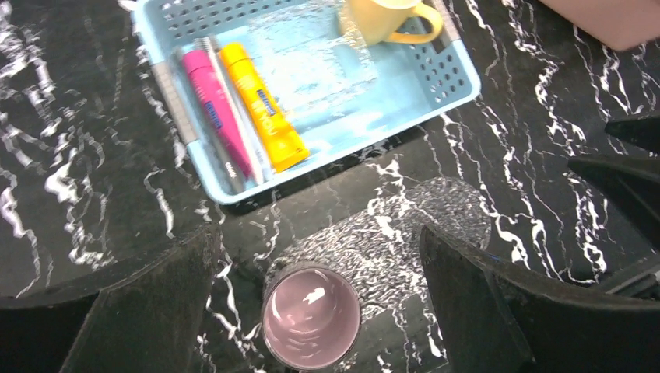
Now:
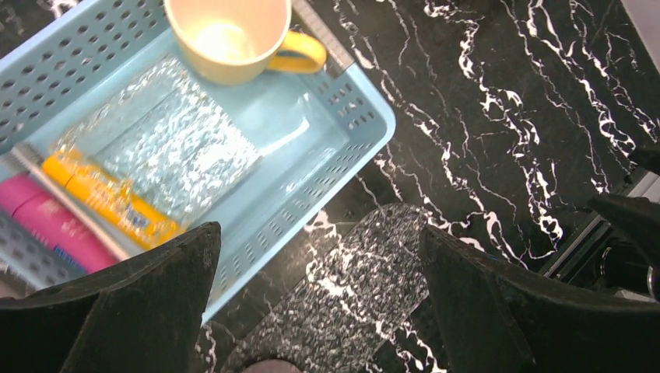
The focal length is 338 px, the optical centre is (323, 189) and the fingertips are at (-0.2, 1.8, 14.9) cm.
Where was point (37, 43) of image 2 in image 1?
out of view
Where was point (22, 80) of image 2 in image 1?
out of view
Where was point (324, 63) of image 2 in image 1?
[438, 33]
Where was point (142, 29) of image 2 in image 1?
out of view
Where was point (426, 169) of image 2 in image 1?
[488, 161]
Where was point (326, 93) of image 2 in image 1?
[426, 69]
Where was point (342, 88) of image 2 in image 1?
[443, 60]
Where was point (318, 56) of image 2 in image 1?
[436, 25]
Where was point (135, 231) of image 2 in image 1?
[261, 114]
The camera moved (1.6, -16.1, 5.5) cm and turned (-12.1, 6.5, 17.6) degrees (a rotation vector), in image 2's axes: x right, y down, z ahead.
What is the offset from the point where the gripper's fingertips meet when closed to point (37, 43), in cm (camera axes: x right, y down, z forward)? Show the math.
Match in image 1: out of view, so can't triangulate
Depth: about 20.9 cm
Right of the camera: about -18.0 cm
Down from the camera: about -9.2 cm
From the fingertips = (right, down, depth) - fingertips = (-18.0, -9.2, 20.9) - (-0.2, 1.8, 14.9) = (-17.8, -11.0, 6.0) cm
Would closing now pinch that exact spot? no
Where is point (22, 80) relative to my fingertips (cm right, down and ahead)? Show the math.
Match in image 1: out of view, so can't triangulate
Depth: about 22.3 cm
Right of the camera: about -20.2 cm
Down from the camera: about -7.4 cm
From the fingertips = (right, down, depth) - fingertips = (-20.2, -7.4, 22.3) - (-0.2, 1.8, 14.9) = (-20.0, -9.2, 7.4) cm
Would closing now pinch that exact spot? no
